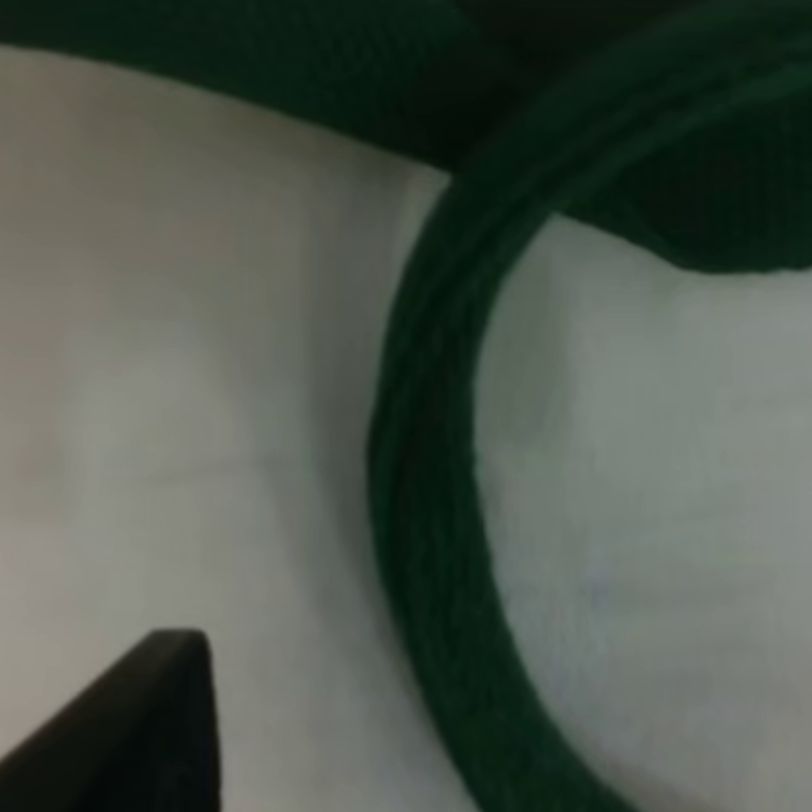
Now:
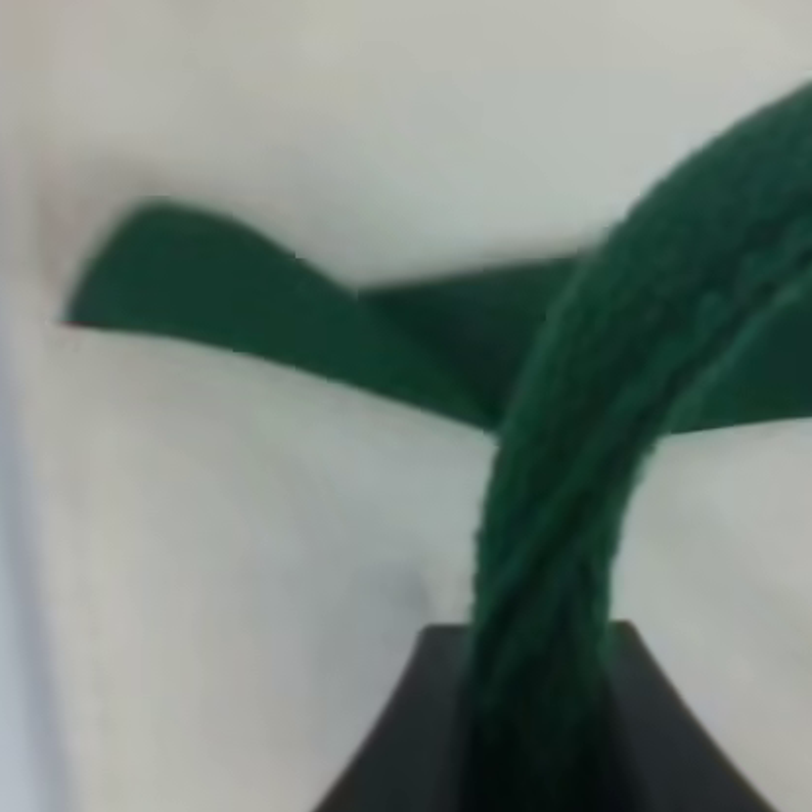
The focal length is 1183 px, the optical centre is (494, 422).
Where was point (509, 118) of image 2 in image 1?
out of view
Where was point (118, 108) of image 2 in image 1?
out of view
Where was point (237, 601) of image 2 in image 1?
[194, 497]
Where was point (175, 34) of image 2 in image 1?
out of view
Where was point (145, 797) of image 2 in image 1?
hidden
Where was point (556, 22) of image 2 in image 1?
out of view
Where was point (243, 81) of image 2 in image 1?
out of view
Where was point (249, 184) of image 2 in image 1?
out of view
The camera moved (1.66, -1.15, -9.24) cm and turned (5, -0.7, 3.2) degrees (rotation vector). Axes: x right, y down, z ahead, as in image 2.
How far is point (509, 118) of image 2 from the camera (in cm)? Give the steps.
In image 1: out of view, so can't triangulate
Depth ≈ 25.3 cm
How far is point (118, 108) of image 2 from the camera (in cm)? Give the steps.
In image 1: out of view, so can't triangulate
Depth ≈ 24.8 cm
